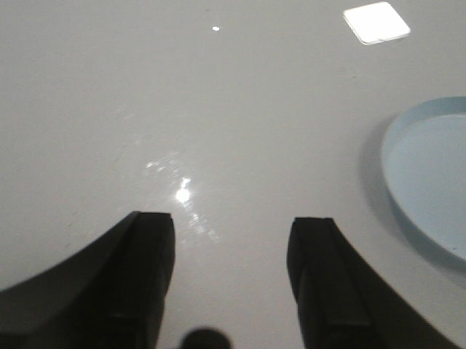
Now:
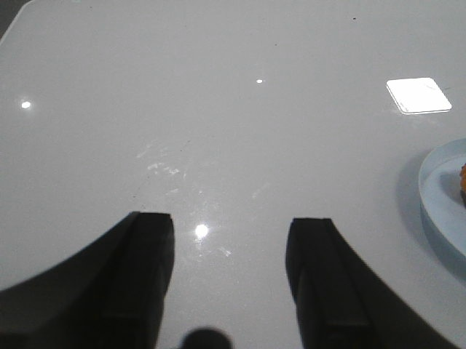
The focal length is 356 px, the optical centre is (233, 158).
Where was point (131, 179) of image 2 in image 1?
[63, 204]
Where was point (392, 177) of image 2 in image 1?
[354, 156]
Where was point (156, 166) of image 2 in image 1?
[91, 182]
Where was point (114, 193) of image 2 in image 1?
[46, 224]
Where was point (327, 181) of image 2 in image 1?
[284, 172]
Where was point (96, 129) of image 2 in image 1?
[16, 145]
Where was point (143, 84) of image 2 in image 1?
[65, 81]
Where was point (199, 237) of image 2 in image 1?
hidden
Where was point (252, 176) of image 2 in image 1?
[201, 178]
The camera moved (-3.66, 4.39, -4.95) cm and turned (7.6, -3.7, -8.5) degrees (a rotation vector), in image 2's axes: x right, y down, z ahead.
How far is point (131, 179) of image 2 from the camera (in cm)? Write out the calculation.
Same point in image 1: (63, 204)
Lens distortion: small
Corrected for the turn = (63, 204) rotated by (-7.6, 3.7, 8.5) degrees = (79, 227)
Shift in x = 79 - 131 = -52 px
Pixels from centre = 79 - 233 = -154 px
Depth = (focal length * move right - pixels from centre * move ahead) / shift = (356 * (-3.66) - (-154) * (-4.95)) / (-52) = (-1302.96 - 762.3) / (-52) = -2065.26 / (-52) = 39.7 cm
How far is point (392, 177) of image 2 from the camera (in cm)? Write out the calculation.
Same point in image 1: (354, 156)
Lens distortion: small
Corrected for the turn = (354, 156) rotated by (-7.6, 3.7, 8.5) degrees = (377, 224)
Shift in y = 224 - 177 = 47 px
Pixels from centre = 224 - 158 = 66 px
Depth = (focal length * move down - pixels from centre * move ahead) / shift = (356 * 4.39 - 66 * (-4.95)) / 47 = (1562.84 - (-326.7)) / 47 = 1889.54 / 47 = 40.2 cm
